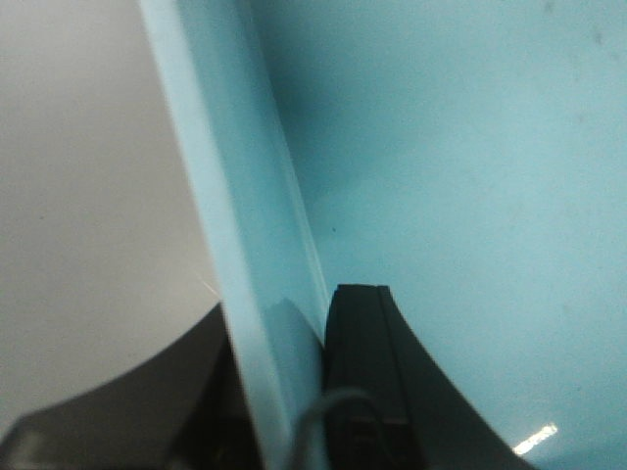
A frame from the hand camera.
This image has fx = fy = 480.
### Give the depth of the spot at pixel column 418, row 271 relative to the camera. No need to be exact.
About 19 centimeters.

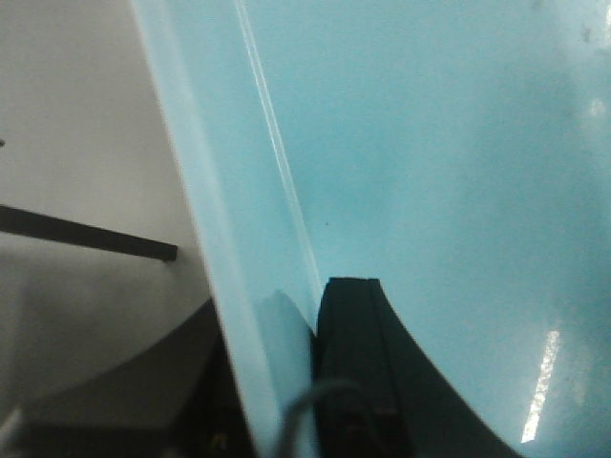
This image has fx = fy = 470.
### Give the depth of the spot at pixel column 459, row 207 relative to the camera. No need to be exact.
About 18 centimeters.

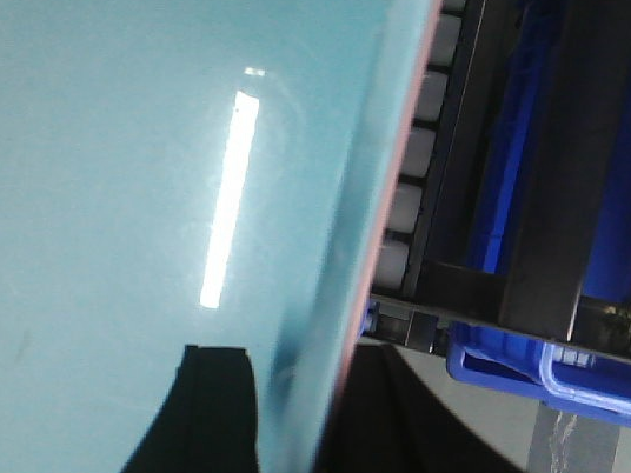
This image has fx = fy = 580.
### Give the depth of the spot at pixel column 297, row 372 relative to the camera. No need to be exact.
About 10 centimeters.

